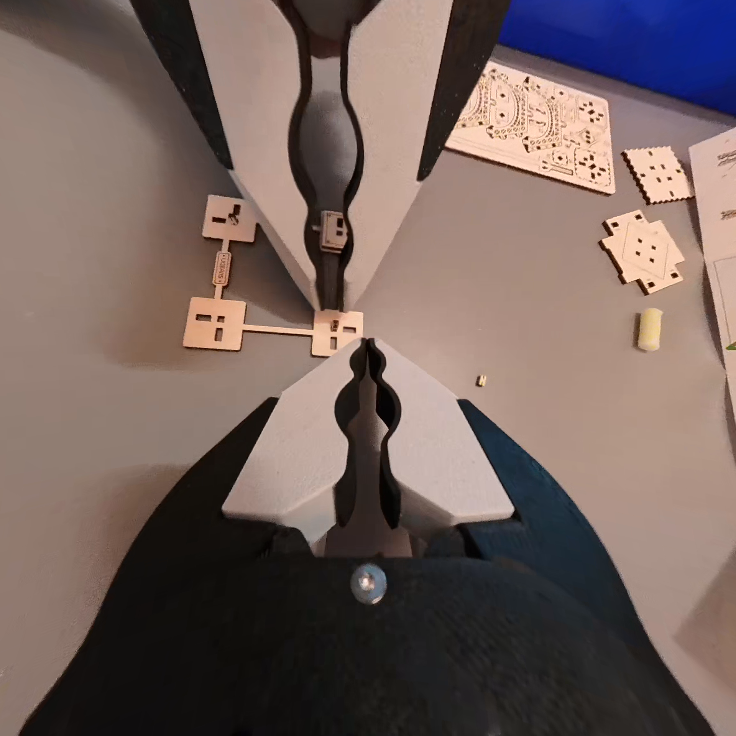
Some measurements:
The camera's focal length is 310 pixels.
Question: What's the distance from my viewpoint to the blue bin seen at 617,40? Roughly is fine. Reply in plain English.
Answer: The range from the camera to the blue bin seen at 617,40 is 23cm.

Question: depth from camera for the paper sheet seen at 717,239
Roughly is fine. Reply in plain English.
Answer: The depth of the paper sheet seen at 717,239 is 22cm.

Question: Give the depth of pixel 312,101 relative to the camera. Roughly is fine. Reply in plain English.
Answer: Measured from the camera, pixel 312,101 is 19cm away.

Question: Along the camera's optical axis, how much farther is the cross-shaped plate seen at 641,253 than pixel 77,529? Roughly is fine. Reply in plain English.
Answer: The front-to-back separation from pixel 77,529 back to the cross-shaped plate seen at 641,253 is 9cm.

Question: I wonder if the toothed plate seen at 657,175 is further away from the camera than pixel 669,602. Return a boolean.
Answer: true

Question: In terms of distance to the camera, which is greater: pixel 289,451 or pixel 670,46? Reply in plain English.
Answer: In this photo, of pixel 289,451 and pixel 670,46, the more distant one is pixel 670,46.

